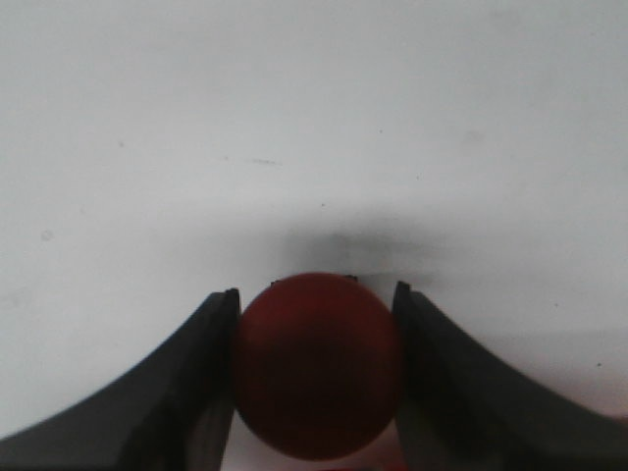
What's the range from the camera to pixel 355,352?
9.9 centimeters
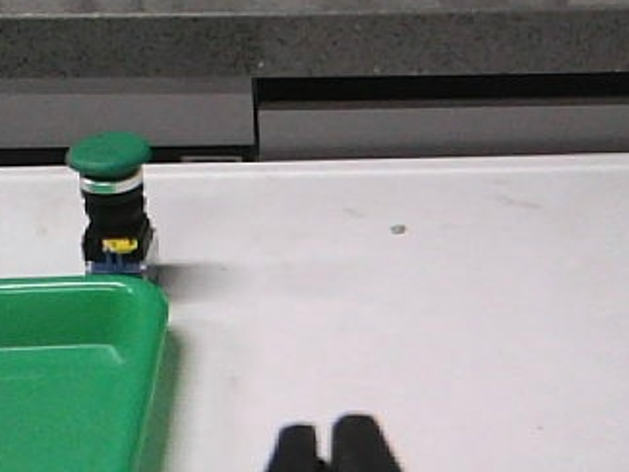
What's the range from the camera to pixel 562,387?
40.2 centimeters
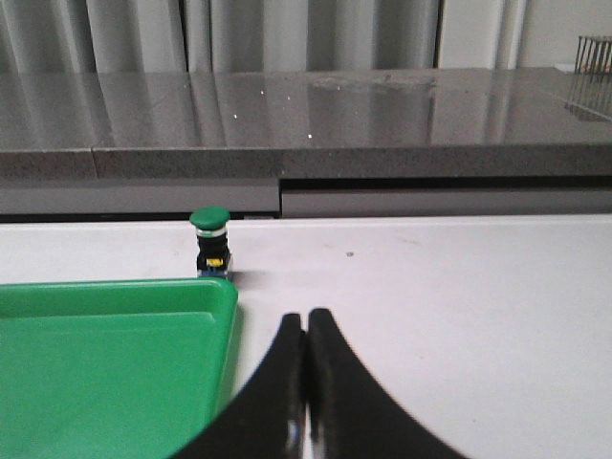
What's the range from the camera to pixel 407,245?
54.3 centimeters
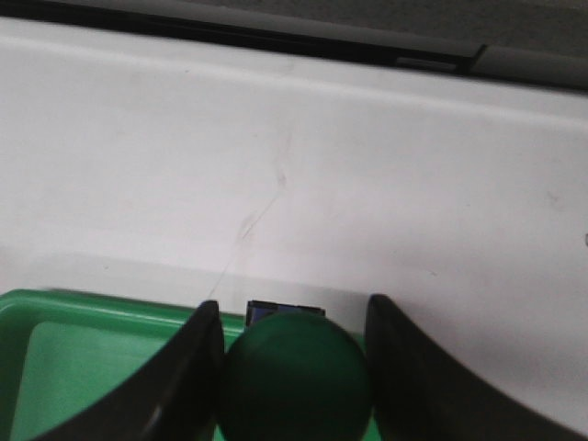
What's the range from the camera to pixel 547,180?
28.9 centimeters
